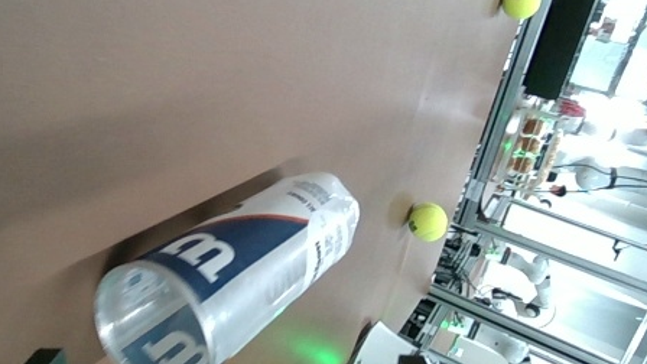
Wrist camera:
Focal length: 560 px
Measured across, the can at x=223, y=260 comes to 7.2cm.
